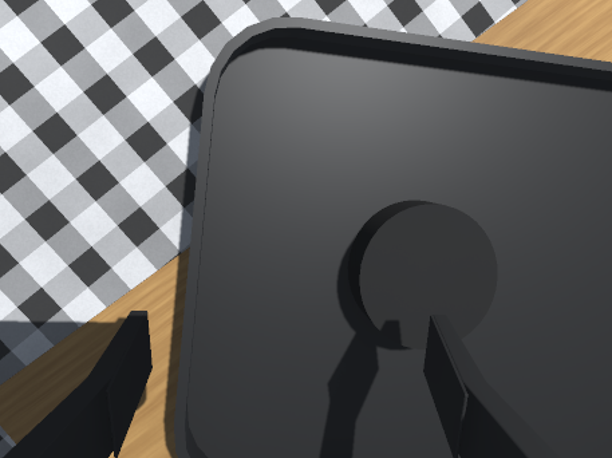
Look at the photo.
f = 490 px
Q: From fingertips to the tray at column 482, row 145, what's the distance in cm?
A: 10.6 cm
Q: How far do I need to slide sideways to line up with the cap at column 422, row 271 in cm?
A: right 4.7 cm
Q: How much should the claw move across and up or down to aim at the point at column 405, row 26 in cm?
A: right 4.5 cm; up 9.0 cm
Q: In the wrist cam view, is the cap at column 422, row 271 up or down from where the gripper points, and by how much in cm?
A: up 1.0 cm
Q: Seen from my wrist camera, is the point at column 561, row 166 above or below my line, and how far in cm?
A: up 3.6 cm
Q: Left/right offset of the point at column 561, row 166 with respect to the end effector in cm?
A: right 11.0 cm
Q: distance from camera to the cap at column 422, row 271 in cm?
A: 17.2 cm
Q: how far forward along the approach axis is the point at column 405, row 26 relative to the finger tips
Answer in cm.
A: 7.1 cm
